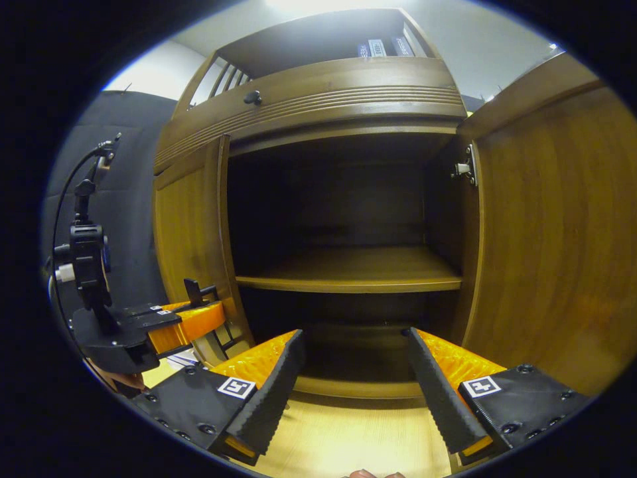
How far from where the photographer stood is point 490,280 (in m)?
0.158

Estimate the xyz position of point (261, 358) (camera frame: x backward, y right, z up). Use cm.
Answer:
(-10.4, -3.7, -7.8)

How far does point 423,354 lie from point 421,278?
17.6 centimetres

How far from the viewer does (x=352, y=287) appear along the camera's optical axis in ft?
0.854

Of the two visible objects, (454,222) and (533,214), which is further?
(454,222)

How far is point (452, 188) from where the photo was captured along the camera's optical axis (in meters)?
0.261

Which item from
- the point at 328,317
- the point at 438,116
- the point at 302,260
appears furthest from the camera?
the point at 328,317

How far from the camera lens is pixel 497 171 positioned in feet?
0.435

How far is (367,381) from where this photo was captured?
1.166 feet

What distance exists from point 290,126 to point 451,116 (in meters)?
0.202

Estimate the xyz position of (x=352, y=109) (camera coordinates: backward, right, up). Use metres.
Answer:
(-0.212, 0.032, 0.178)

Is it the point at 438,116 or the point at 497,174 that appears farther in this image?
the point at 438,116

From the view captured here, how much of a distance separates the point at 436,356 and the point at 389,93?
0.303m

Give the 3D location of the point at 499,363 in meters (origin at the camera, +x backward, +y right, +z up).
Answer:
(-0.111, 0.164, -0.137)

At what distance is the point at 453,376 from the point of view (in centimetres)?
6.5

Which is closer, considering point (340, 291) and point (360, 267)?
point (340, 291)

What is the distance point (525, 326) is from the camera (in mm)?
91

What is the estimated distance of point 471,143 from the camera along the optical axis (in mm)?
163

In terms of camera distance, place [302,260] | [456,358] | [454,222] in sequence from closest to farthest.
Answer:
[456,358]
[454,222]
[302,260]

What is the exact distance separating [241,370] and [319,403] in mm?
495

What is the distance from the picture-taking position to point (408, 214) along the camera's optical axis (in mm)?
522

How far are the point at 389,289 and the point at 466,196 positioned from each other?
16.4cm

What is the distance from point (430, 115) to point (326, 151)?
0.194 m
